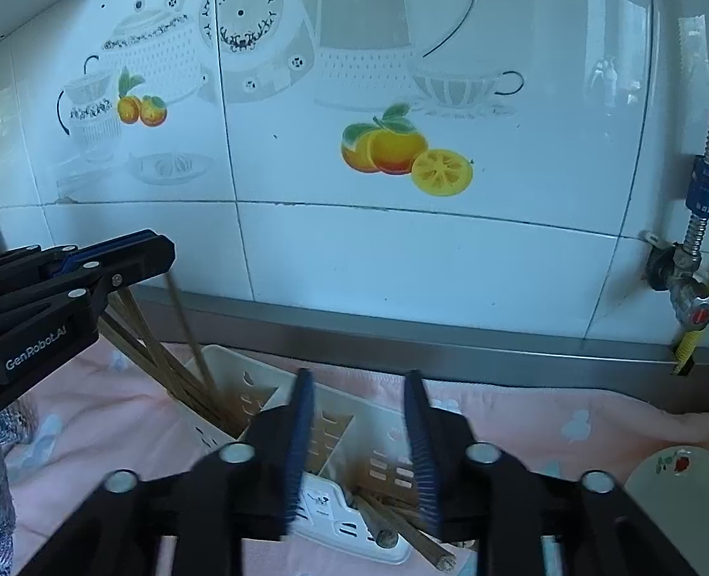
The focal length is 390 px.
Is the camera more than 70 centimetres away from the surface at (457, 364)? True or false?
False.
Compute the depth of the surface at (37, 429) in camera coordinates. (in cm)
34.9 centimetres.
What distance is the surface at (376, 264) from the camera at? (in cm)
33.5 centimetres.
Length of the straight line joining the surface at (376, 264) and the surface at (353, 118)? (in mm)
125 millimetres.
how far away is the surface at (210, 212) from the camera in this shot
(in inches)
13.5 inches.
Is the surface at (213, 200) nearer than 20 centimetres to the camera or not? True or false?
False.
